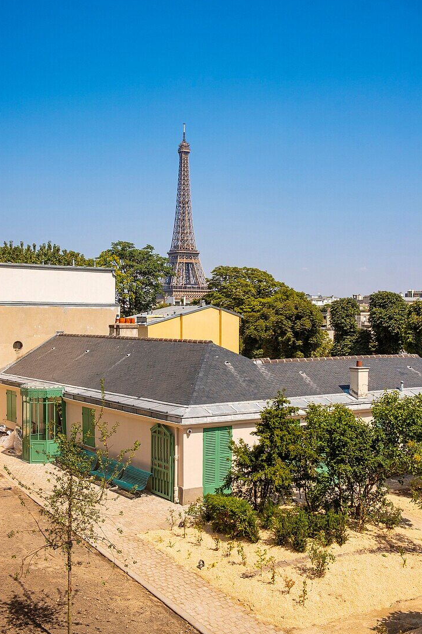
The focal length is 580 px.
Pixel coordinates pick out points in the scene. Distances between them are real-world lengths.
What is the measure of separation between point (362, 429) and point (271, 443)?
8.28ft

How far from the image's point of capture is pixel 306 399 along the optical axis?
835 inches

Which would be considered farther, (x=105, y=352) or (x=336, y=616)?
(x=105, y=352)

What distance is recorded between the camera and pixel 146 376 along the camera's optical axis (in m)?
22.2

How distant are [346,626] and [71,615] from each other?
5.24 m

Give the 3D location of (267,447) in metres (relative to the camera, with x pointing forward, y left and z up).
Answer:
(15.89, -1.53, -3.54)

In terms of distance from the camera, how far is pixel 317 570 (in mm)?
13204

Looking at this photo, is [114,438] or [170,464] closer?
[170,464]

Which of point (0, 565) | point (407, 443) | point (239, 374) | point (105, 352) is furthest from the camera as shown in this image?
point (105, 352)

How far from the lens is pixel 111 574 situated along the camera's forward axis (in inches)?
522

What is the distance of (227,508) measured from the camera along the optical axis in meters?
15.4

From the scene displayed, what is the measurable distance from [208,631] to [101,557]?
14.7 ft

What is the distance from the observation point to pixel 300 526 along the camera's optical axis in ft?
48.0

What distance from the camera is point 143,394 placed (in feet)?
68.3

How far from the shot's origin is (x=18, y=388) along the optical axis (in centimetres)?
2750

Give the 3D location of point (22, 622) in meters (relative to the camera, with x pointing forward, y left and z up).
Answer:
(10.89, 3.52, -5.70)

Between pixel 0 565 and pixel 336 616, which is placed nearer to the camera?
pixel 336 616

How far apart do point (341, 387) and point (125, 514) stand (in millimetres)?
10119

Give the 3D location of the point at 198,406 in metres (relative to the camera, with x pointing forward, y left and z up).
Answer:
(18.59, 0.40, -2.86)

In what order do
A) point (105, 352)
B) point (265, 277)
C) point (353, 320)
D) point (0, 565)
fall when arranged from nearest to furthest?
point (0, 565) < point (105, 352) < point (353, 320) < point (265, 277)

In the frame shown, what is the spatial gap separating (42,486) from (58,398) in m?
4.90

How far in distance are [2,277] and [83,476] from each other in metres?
24.5

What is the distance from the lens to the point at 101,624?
1092cm
